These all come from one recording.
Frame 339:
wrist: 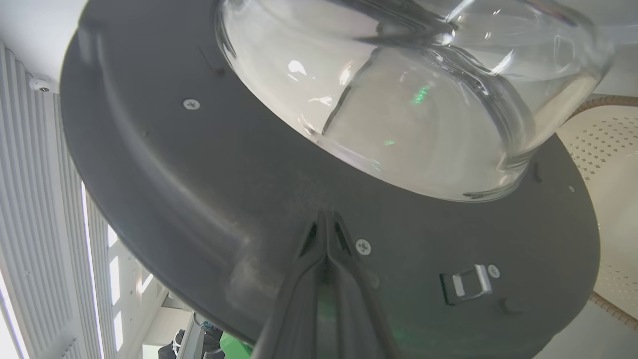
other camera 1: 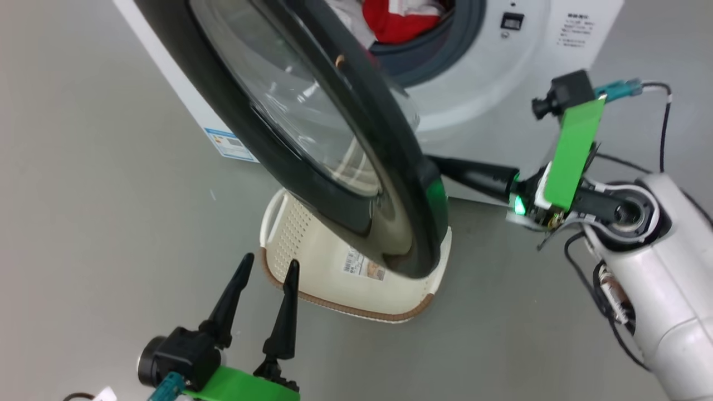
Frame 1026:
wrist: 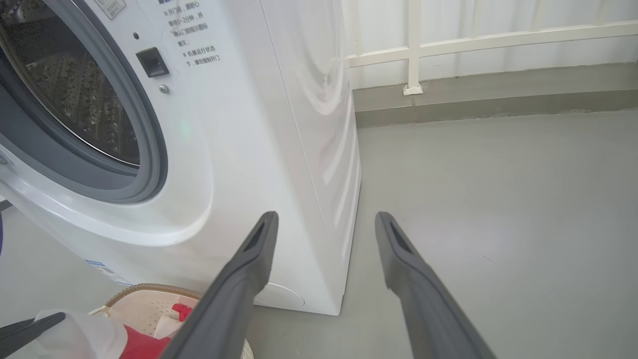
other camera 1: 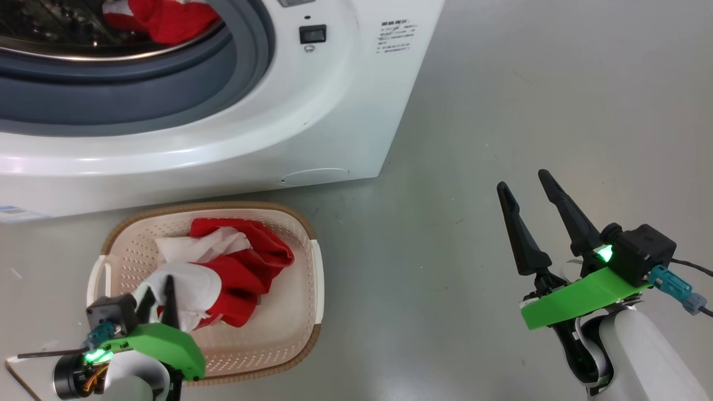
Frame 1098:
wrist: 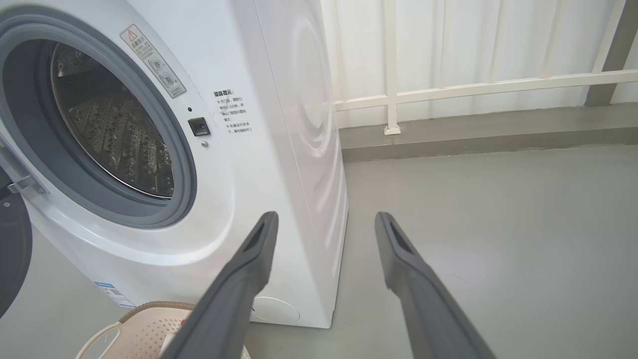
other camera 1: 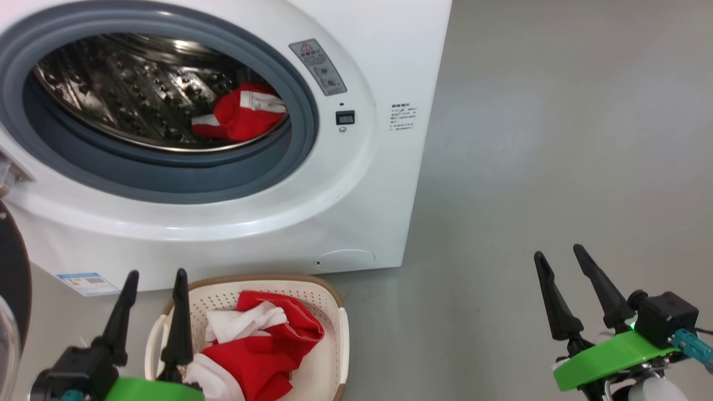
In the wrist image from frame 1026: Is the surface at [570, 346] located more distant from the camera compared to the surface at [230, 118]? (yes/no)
Yes.
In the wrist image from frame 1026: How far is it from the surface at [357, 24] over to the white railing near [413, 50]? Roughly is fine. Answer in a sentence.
The real-world distance between the surface at [357, 24] and the white railing near [413, 50] is approximately 25 centimetres.
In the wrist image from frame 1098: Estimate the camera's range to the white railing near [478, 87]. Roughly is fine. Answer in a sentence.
In camera coordinates, the white railing near [478, 87] has a depth of 103 centimetres.
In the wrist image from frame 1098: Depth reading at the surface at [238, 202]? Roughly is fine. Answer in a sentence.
From where the picture was taken, the surface at [238, 202] is about 34 centimetres away.
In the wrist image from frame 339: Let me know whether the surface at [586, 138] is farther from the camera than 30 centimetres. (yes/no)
Yes.
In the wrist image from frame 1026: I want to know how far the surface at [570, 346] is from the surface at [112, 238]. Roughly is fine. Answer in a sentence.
Going straight from the surface at [570, 346] to the surface at [112, 238] covers 79 centimetres.
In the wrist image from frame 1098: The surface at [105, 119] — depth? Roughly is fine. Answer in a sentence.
The photo places the surface at [105, 119] at a depth of 61 centimetres.
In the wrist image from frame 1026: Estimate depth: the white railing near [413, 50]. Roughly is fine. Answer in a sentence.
The white railing near [413, 50] is at a depth of 95 centimetres.
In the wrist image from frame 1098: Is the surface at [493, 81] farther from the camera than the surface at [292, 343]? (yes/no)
Yes.
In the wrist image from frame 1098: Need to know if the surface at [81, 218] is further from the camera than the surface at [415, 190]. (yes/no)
No.
